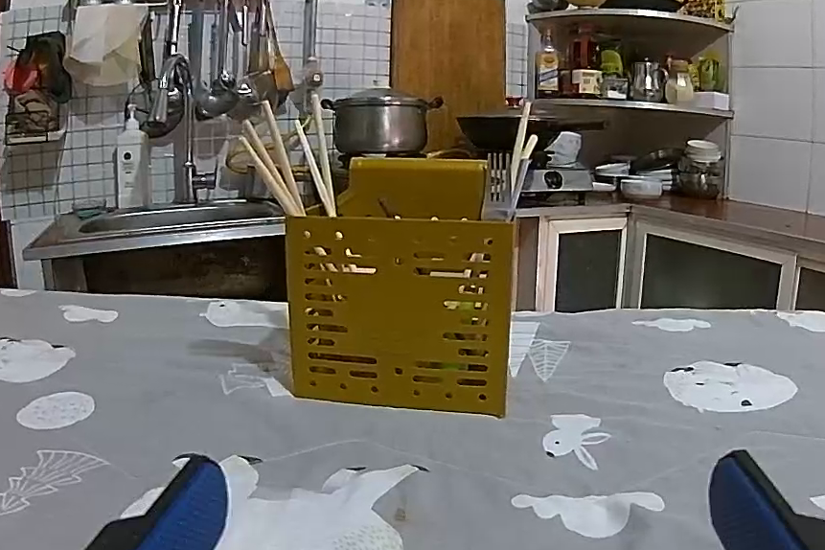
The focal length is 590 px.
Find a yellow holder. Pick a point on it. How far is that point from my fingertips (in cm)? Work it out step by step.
Where the fingertips would meet: pixel (470, 445), depth ≈ 12.9 cm
Yellow holder: pixel (401, 316), depth ≈ 38.5 cm
Ahead = object depth − fingertip depth = 38.5 − 12.9 = 25.6 cm
Right of the fingertips ≈ -4.2 cm
Down from the fingertips ≈ -1.4 cm
Distance = √(ahead² + right² + down²) = √(25.6² + (-4.2)² + (-1.4)²) = 26.0 cm
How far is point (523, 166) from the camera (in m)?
0.43
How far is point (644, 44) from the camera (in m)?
2.00
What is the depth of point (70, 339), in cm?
46.1
